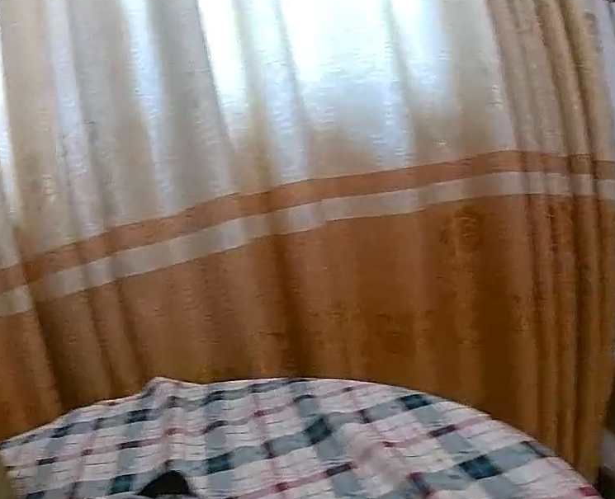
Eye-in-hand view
Ranking the spot at pixel x=225, y=485 and the spot at pixel x=230, y=8 by depth, the farther comes out as the spot at pixel x=230, y=8.
The spot at pixel x=205, y=328 appears at a camera distance of 0.656 m.
The camera is separated from the spot at pixel x=304, y=79 by 0.703 m.
Of the spot at pixel x=218, y=443 and the spot at pixel x=503, y=477, the one sitting further away is the spot at pixel x=218, y=443.
